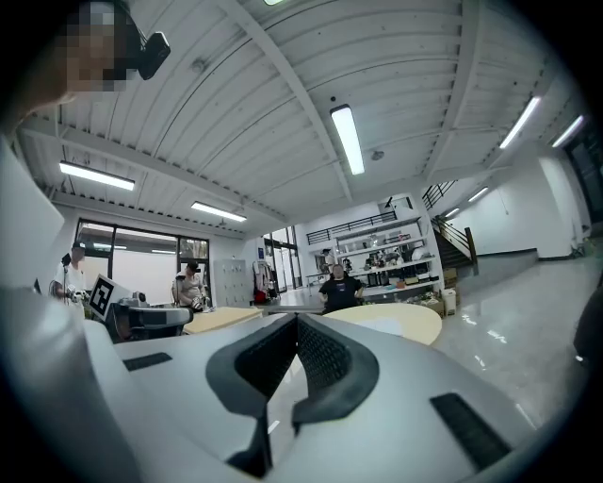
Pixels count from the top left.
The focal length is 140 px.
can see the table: Yes
